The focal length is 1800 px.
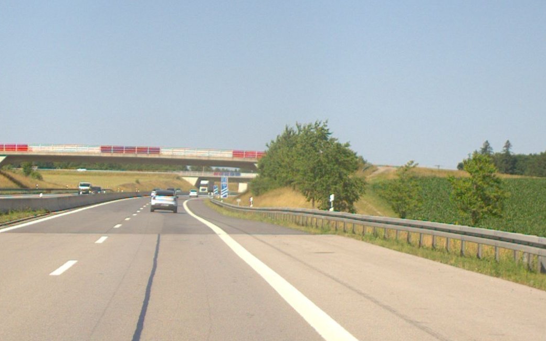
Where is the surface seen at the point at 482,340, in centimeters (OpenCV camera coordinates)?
(203, 164, 1752)

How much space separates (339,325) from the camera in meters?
19.2

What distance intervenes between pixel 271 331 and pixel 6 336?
277 cm

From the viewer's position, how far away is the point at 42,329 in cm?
1837

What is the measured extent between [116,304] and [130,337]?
14.8 feet

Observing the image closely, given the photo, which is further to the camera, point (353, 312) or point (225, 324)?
point (353, 312)

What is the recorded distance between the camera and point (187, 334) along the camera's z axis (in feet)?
58.6

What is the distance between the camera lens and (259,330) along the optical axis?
18460mm

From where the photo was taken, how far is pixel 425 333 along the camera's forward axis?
60.4 ft

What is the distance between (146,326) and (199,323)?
70cm

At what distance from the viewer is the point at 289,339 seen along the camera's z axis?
17.4 metres

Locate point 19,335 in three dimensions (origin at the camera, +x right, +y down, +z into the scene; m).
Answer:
(-2.48, 1.61, 17.52)

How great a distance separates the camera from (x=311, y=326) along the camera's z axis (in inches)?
744

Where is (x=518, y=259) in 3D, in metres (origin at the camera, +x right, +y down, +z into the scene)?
(4.34, 1.57, 32.01)

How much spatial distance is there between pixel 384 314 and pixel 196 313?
7.18 feet

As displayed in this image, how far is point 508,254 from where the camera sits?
35.5 m

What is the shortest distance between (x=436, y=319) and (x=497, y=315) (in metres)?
1.35

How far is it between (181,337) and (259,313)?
301cm

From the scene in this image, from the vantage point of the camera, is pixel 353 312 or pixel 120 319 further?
pixel 353 312

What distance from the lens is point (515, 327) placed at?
62.7 ft
